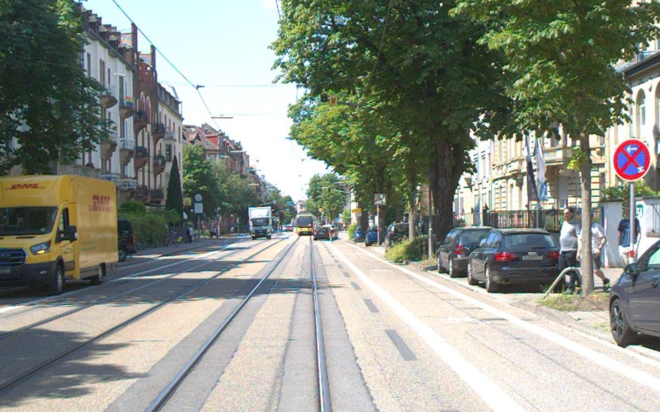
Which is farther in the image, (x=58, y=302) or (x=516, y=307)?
(x=58, y=302)

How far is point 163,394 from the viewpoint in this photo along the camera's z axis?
29.0 feet

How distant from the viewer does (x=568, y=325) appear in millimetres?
14845

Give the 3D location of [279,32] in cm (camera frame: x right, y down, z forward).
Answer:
(-204, -668, 3865)

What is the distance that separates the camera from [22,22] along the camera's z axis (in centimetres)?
3297

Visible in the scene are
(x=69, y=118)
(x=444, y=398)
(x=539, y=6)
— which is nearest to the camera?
(x=444, y=398)

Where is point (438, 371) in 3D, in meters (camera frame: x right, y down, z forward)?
(1.12, 1.63, 9.87)

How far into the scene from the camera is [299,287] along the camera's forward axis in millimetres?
23505

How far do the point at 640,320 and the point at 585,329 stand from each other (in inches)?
104

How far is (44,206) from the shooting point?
23.2 metres

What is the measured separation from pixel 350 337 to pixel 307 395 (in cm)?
415

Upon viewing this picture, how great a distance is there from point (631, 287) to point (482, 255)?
11184 millimetres

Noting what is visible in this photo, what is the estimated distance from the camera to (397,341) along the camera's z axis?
12176 millimetres

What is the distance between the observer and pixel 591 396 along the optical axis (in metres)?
8.37

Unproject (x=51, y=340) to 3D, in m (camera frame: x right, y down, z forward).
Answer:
(-3.76, 1.74, 12.96)

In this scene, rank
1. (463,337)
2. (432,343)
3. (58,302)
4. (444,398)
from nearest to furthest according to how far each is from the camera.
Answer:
(444,398) < (432,343) < (463,337) < (58,302)

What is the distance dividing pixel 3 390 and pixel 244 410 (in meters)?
2.74

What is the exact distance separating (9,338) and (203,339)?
2797 millimetres

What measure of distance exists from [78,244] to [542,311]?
12437 mm

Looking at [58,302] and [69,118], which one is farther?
[69,118]

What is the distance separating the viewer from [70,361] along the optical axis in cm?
1081

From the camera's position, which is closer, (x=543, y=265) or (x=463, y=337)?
(x=463, y=337)

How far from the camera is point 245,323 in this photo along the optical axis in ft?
49.2
